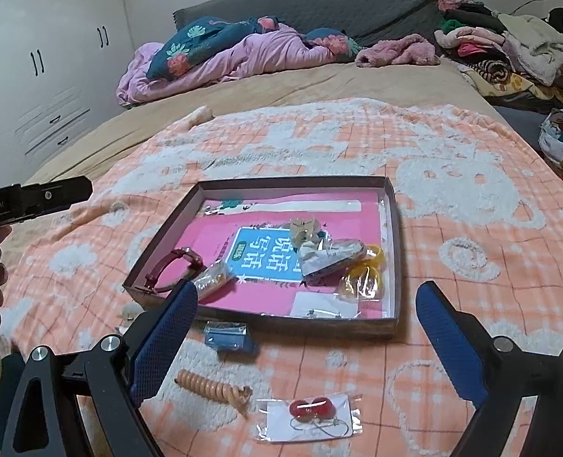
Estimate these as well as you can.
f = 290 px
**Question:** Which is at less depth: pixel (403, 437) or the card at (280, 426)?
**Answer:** Pixel (403, 437)

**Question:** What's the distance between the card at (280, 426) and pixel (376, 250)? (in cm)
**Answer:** 21 cm

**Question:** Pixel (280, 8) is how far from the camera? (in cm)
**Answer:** 161 cm

